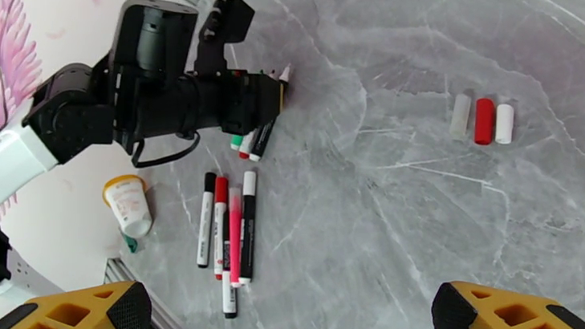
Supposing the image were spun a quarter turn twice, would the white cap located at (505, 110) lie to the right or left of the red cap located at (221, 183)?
left
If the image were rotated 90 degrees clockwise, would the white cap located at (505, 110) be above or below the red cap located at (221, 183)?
below
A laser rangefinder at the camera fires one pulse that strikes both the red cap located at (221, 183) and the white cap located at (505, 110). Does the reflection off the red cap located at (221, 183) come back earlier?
no
